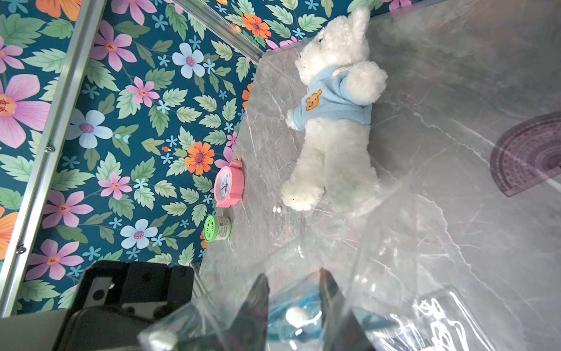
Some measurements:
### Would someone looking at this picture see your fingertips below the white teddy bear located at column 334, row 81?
Yes.

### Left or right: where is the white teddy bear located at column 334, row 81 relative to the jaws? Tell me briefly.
Right, judging by the image.

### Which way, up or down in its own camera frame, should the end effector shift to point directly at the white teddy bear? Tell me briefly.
Shift up.

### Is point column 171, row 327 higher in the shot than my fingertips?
No.

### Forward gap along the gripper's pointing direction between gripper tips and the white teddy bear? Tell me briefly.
Looks like 25.5 centimetres.

